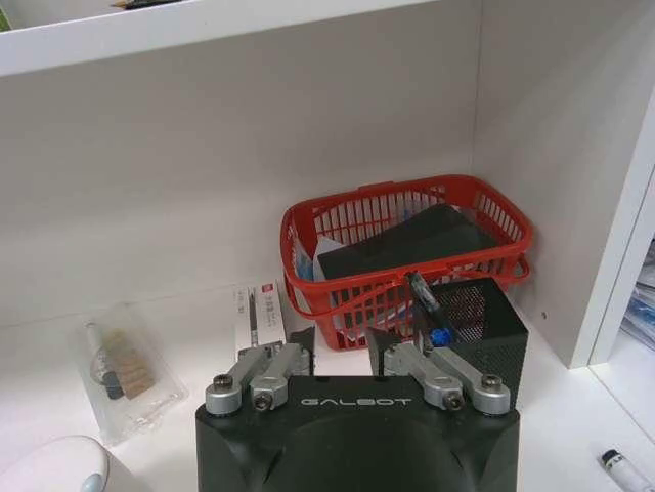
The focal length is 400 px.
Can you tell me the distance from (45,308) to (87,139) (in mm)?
248

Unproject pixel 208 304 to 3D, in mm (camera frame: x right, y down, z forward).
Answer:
(-147, 71, 512)

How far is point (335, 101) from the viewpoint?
1.376ft

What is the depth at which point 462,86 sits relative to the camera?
0.426 metres

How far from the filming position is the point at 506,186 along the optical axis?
408 millimetres

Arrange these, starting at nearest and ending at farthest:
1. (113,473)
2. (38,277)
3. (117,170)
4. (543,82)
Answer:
(113,473) → (543,82) → (117,170) → (38,277)

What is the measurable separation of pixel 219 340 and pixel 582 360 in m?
0.366

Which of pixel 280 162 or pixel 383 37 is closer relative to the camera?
pixel 383 37

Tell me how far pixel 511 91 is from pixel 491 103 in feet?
0.131

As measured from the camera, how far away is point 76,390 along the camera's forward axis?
420 millimetres

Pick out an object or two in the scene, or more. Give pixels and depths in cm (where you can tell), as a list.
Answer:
- black mesh cup (476, 319)
- black cap (611, 456): 28.7 cm
- small box (257, 313): 45.4 cm
- clear packet (124, 363)
- red basket (409, 241): 45.7 cm
- blue-banded pen (427, 305): 31.2 cm

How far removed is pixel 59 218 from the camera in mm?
454

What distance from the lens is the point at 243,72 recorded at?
1.290 ft

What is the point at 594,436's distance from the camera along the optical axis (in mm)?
311

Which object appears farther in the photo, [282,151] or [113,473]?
[282,151]

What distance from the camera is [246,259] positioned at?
1.681 feet

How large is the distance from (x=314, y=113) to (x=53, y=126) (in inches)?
10.42

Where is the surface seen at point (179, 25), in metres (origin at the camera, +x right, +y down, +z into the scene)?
(-0.063, -0.099, 0.175)
